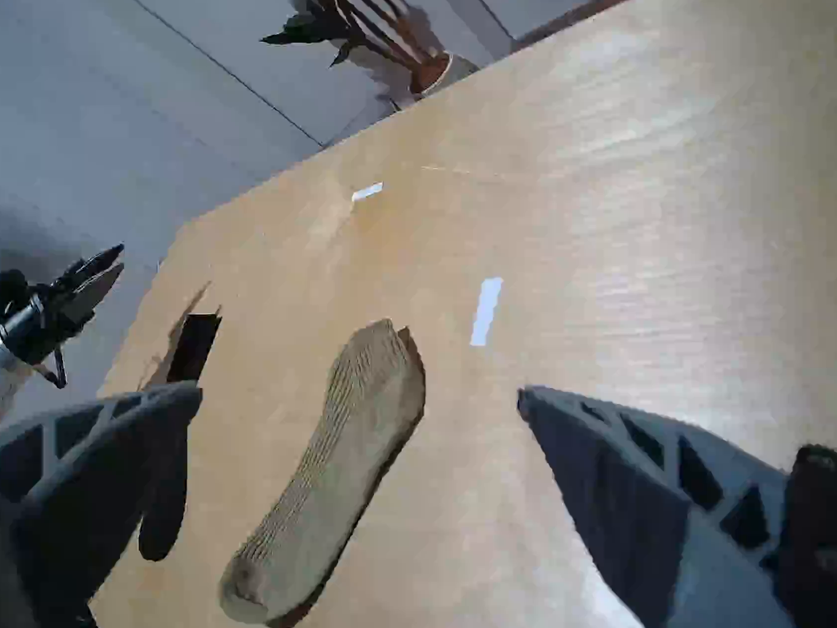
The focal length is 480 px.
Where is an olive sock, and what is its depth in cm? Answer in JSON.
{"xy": [335, 472], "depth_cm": 30.4}
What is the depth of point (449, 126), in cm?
41.8
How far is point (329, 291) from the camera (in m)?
0.43
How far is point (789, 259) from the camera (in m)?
0.17
